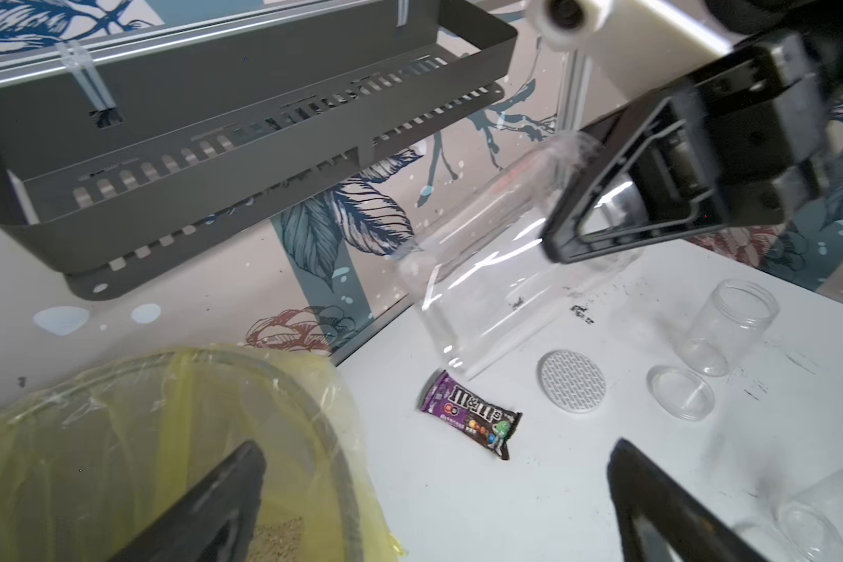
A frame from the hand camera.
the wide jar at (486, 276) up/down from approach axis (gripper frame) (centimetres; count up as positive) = +0.6
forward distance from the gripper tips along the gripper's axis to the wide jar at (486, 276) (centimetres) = 8.1
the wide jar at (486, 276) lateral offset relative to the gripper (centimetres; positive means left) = -2.5
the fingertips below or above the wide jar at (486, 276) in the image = below
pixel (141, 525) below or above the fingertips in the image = below
